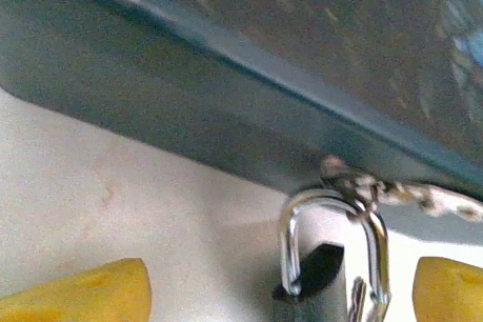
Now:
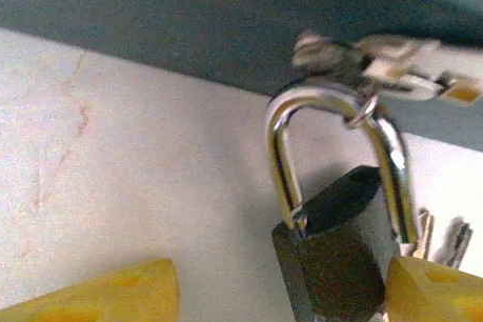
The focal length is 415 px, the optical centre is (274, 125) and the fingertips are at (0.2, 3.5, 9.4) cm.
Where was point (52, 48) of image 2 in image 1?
[88, 131]
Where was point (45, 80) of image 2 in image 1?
[80, 155]
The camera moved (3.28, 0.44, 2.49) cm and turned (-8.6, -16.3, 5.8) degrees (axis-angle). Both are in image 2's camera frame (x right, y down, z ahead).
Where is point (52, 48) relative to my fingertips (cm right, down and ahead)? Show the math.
Match in image 1: (88, 131)
Lens distortion: small
With the camera's turn undone = (88, 131) rotated by (8.6, 16.3, -5.8) degrees = (215, 82)
Disparity in x = 215 - 52 = 163 px
Pixels from centre = 215 - 274 = -59 px
Depth = (focal length * move right - pixels from centre * move ahead) / disparity = (415 * 3.28 - (-59) * 2.49) / 163 = (1361.2 - (-146.91)) / 163 = 1508.11 / 163 = 9.3 cm
Right of the camera = (x - centre x) * depth / focal length = (52 - 274) * 9.3 / 415 = -5.0 cm
Down from the camera = (y - centre y) * depth / focal length = (48 - 125) * 9.3 / 415 = -1.7 cm
From the fingertips = (right, down, depth) - fingertips = (-5.0, -1.7, 9.3) - (0.2, 3.5, 9.4) = (-5.2, -5.2, -0.1) cm
Would closing now pinch that exact spot? no
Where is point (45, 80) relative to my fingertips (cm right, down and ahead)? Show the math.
Match in image 1: (80, 155)
Lens distortion: small
With the camera's turn undone = (80, 155) rotated by (8.6, 16.3, -5.8) degrees = (211, 105)
Disparity in x = 211 - 45 = 166 px
Pixels from centre = 211 - 274 = -63 px
Depth = (focal length * move right - pixels from centre * move ahead) / disparity = (415 * 3.28 - (-63) * 2.49) / 166 = (1361.2 - (-156.87)) / 166 = 1518.07 / 166 = 9.1 cm
Right of the camera = (x - centre x) * depth / focal length = (45 - 274) * 9.1 / 415 = -5.0 cm
Down from the camera = (y - centre y) * depth / focal length = (80 - 125) * 9.1 / 415 = -1.0 cm
From the fingertips = (right, down, depth) - fingertips = (-5.0, -1.0, 9.1) - (0.2, 3.5, 9.4) = (-5.2, -4.5, -0.3) cm
Would closing now pinch that exact spot? no
